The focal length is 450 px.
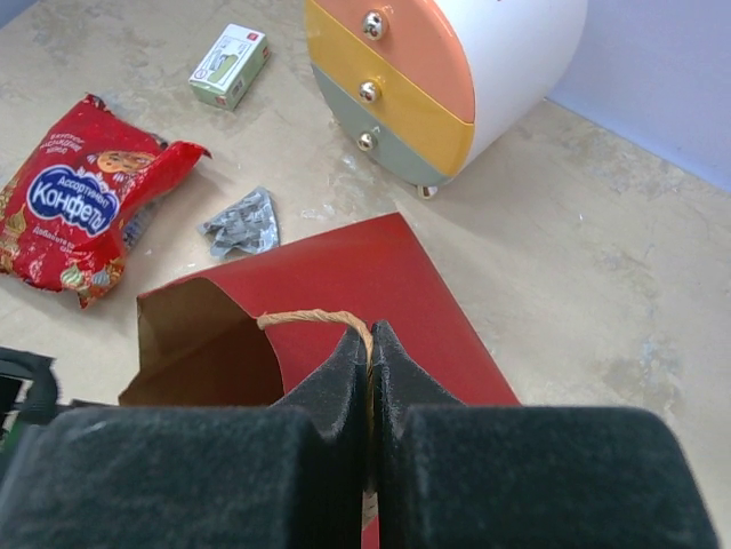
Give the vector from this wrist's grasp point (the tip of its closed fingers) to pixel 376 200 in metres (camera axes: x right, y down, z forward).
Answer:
(0.005, -0.114, 0.402)

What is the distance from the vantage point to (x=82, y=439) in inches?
1.30

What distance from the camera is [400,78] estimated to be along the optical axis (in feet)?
1.316

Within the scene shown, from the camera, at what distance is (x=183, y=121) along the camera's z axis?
22.94 inches

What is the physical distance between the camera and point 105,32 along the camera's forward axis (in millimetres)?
631

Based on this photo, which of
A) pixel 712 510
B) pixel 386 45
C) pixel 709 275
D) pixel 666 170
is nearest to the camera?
pixel 386 45

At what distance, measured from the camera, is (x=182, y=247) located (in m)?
0.523

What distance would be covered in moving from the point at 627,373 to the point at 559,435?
53.7 cm

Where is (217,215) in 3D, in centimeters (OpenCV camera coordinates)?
(-17.6, -7.3, 50.7)

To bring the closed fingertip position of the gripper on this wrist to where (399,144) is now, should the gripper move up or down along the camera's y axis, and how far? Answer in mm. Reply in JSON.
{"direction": "up", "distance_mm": 161}

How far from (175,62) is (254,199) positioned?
0.267 metres

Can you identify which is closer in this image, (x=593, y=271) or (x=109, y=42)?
(x=593, y=271)

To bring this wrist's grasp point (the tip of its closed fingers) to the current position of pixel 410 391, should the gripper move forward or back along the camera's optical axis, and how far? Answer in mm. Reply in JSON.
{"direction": "back", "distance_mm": 63}

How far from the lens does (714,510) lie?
0.447 m

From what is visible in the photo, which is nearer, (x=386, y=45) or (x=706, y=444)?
(x=386, y=45)

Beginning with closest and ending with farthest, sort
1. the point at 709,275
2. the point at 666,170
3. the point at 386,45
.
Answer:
1. the point at 386,45
2. the point at 709,275
3. the point at 666,170

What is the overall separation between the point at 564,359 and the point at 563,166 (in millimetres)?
254

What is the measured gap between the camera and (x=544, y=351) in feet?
1.627

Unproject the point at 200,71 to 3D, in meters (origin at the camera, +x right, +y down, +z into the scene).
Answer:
(-0.220, -0.266, 0.565)

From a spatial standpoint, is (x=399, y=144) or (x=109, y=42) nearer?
(x=399, y=144)

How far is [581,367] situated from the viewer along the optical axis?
491mm

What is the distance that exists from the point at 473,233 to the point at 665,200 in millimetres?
259

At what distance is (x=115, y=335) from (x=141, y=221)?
0.428ft

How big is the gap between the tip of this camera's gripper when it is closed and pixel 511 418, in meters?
0.116

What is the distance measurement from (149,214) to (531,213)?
459 mm

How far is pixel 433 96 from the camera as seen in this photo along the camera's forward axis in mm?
387

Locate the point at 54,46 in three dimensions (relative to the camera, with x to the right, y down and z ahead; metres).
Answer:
(-0.446, -0.327, 0.619)
